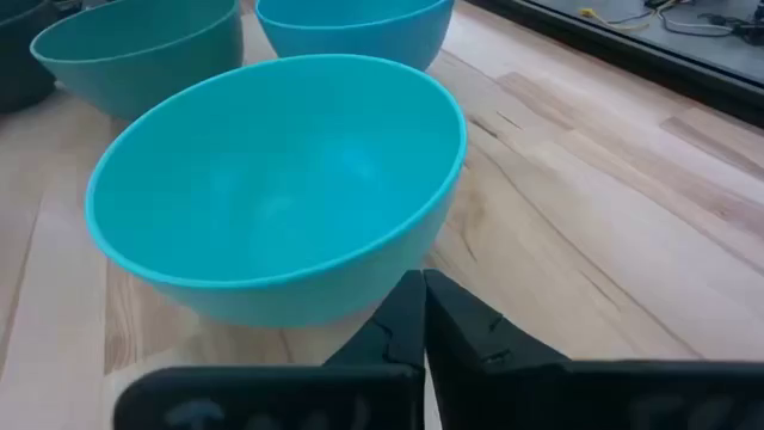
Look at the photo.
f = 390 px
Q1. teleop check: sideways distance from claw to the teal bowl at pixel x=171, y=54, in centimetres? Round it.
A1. 15 centimetres to the left

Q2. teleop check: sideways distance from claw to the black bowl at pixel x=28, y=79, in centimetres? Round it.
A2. 33 centimetres to the left

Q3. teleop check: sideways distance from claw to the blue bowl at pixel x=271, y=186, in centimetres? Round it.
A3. 7 centimetres to the left

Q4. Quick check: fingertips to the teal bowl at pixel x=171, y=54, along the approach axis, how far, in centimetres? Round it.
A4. about 18 centimetres

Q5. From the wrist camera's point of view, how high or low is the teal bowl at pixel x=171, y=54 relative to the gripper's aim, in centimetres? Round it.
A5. 7 centimetres up

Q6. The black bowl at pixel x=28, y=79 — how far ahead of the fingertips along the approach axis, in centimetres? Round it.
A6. about 27 centimetres

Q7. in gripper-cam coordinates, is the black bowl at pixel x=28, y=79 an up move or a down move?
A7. up

